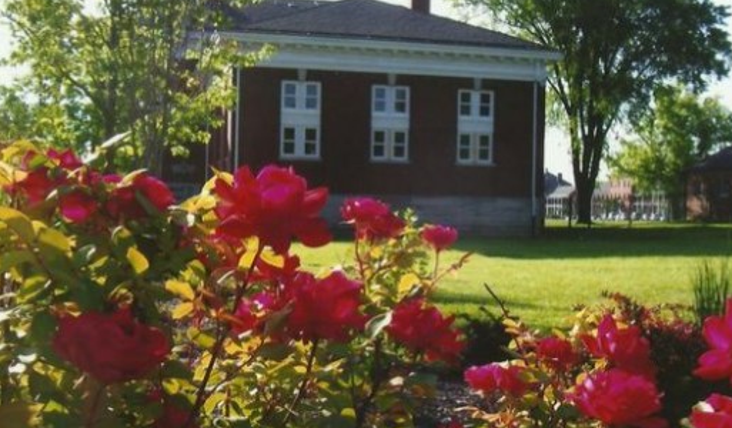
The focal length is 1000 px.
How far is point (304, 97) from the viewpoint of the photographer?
2689 centimetres

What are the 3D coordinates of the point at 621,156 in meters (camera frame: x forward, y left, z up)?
(58.38, -15.05, 3.41)

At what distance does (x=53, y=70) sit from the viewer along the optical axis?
14260 millimetres

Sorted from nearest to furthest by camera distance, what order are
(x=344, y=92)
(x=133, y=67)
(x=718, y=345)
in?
(x=718, y=345) < (x=133, y=67) < (x=344, y=92)

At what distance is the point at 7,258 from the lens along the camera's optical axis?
1321 mm

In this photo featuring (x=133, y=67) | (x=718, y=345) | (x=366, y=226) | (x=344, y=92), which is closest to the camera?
(x=718, y=345)

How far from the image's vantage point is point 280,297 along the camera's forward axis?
4.95 feet

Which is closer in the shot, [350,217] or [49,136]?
[350,217]

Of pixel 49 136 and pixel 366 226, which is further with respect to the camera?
pixel 49 136

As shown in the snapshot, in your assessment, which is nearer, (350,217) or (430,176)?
(350,217)

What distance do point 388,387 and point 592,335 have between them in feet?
1.74

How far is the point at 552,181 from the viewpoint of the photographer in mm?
58657

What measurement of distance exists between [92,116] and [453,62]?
1311 cm

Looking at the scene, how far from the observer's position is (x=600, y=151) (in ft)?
132

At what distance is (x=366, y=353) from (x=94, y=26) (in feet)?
42.9

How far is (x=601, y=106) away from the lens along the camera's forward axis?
37.6 m

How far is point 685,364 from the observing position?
4.67 m

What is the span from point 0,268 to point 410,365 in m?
0.71

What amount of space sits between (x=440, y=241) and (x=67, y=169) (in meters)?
1.18

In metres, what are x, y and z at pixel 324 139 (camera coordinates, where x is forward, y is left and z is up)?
(27.35, 1.13, 2.04)

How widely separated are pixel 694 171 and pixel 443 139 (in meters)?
34.1

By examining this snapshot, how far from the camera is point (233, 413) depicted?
1.79m

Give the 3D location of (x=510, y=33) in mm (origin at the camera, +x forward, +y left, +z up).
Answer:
(32555, -4714, 5905)
